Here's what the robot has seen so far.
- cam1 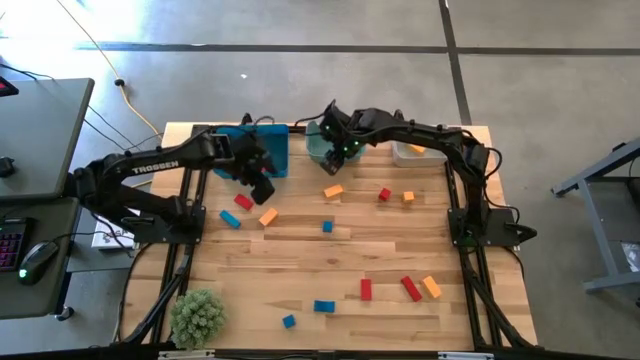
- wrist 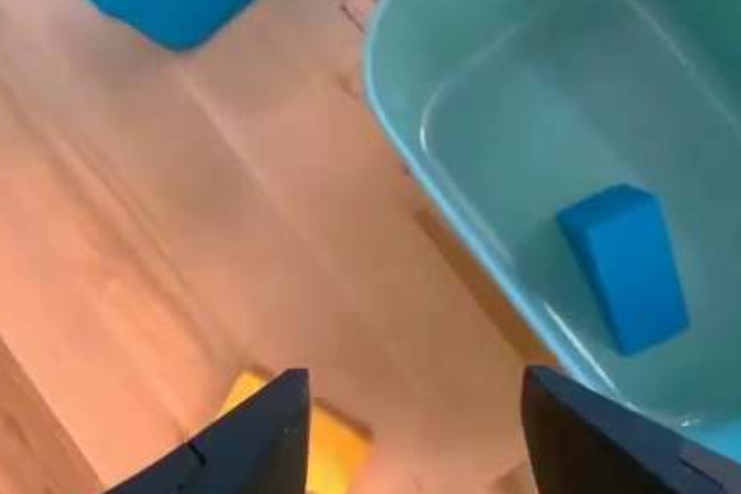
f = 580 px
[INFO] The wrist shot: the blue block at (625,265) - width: 3 cm
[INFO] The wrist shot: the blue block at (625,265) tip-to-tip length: 7 cm
